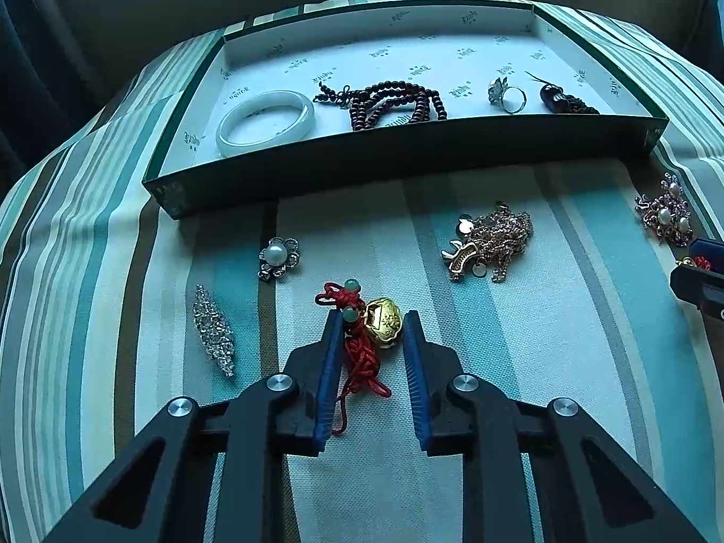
**Question:** If rows were numbered upward starting from the bottom edge, which of the long rhinestone pin near column 212, row 329 or the dark bead tassel near column 560, row 101 would be in a lower-numbered row?
a. the long rhinestone pin
b. the dark bead tassel
**Answer:** a.

**Question:** Suppose two copies of the long rhinestone pin near column 212, row 329 slid sideways at the same speed in opposite directions. Which way, right or left, is the one that exits the photo first going?
a. left
b. right
**Answer:** a.

**Question:** Turn the image a quarter turn counterclockwise. Which of the dark bead tassel near column 560, row 101 or the pearl flower brooch near column 279, row 257 would then be further left?
a. the pearl flower brooch
b. the dark bead tassel
**Answer:** b.

**Question:** To reach the pearl flower brooch near column 279, row 257 starting at the dark bead tassel near column 560, row 101, which would be the wrong way to move in the image, left or right?
a. left
b. right
**Answer:** b.

**Question:** If the red-corded gold lock charm near column 383, row 322 were nudged slightly to the left from the camera's view, would the red-corded gold lock charm near column 383, row 322 and the dark bead tassel near column 560, row 101 end up further apart or closer together?
a. further apart
b. closer together
**Answer:** a.

**Question:** If you faced the camera, which of your ears, left or right, would be nearer to the striped cloth near column 560, row 354?
a. left
b. right
**Answer:** a.

